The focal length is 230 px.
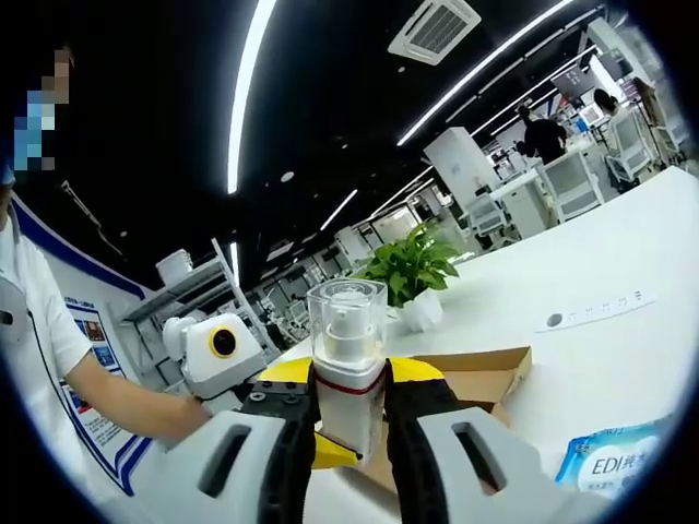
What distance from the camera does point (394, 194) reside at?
5424 millimetres

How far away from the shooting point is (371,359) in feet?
0.296

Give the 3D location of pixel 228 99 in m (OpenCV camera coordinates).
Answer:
(-0.990, -1.282, 1.346)

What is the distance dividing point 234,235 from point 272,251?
1767mm

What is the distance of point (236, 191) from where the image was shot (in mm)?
2739

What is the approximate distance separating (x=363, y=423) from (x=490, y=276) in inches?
33.02

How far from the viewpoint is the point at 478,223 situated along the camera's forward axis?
115.92 inches

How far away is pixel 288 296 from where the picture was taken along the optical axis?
228.06 inches

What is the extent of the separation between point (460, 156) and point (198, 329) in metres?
5.728

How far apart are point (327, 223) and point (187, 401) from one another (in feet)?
18.381

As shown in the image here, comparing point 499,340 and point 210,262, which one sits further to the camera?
point 210,262

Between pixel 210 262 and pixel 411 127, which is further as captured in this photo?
pixel 411 127

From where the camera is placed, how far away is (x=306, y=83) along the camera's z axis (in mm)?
1679

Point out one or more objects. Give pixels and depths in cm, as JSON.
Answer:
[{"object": "box", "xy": [481, 377], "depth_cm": 33.3}, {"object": "potted plant", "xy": [413, 273], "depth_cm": 68.3}]

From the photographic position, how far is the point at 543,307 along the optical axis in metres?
0.388

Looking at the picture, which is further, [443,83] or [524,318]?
[443,83]

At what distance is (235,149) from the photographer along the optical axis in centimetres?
179.3

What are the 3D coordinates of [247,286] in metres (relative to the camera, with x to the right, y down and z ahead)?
(-2.690, 0.754, 5.539)
